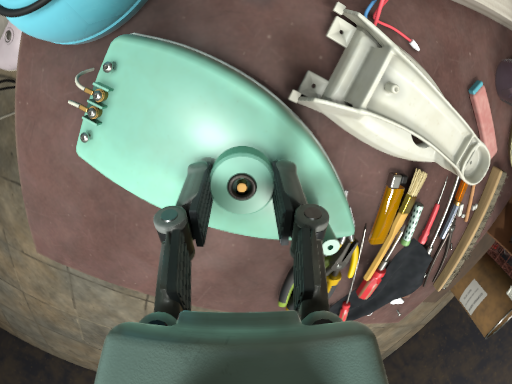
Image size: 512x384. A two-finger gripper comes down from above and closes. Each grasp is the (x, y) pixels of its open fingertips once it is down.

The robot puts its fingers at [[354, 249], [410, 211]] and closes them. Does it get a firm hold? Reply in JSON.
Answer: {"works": false, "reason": "slips"}

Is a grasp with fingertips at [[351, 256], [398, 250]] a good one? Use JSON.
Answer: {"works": true}

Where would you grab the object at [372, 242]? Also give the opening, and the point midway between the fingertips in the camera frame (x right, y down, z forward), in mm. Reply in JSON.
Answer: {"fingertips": [[355, 235], [406, 230]], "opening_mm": 72, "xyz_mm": [140, 45, 246]}

